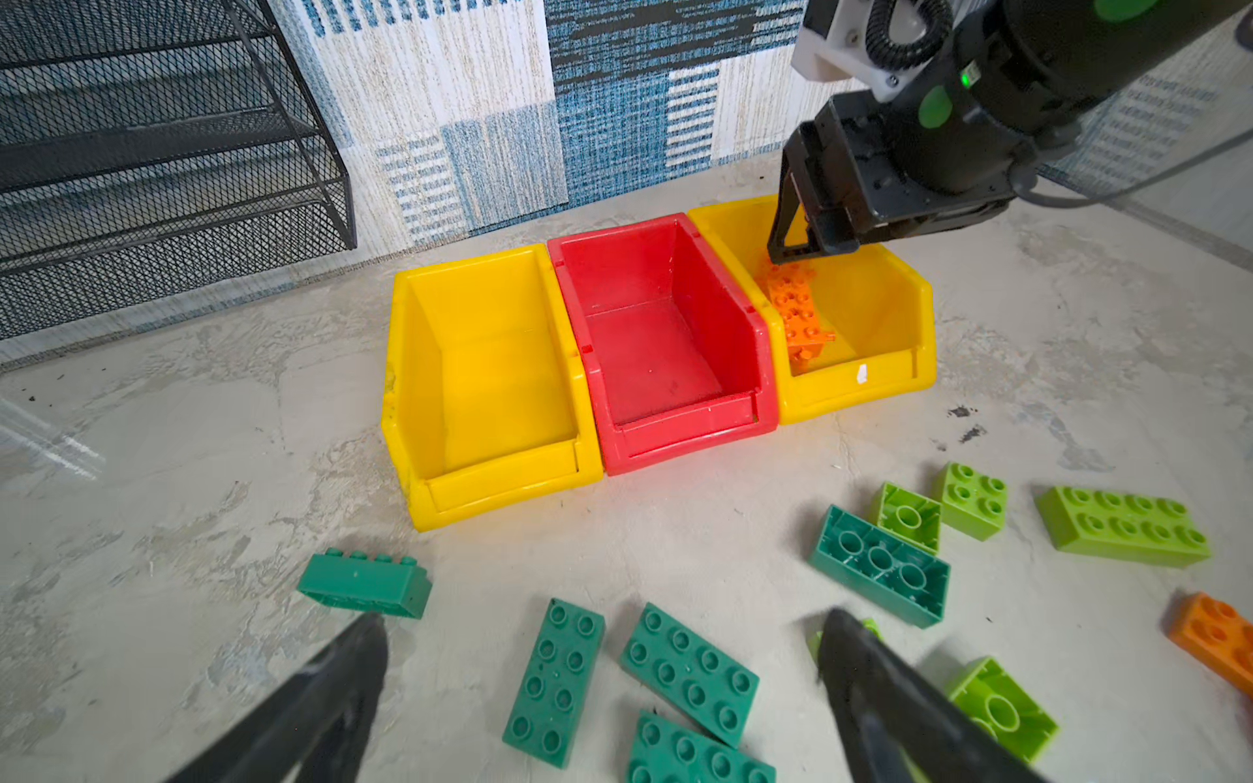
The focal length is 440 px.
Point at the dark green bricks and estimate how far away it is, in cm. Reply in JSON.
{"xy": [555, 678], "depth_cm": 22.1}
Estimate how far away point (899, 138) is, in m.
0.209
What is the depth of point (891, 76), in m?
0.216
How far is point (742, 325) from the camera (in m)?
0.293
